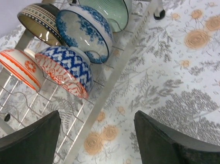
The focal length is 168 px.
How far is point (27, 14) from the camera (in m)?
0.311
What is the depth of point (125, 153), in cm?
30.2
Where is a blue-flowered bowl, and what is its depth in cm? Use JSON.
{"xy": [85, 29], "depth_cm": 33.8}
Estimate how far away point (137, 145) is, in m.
0.297
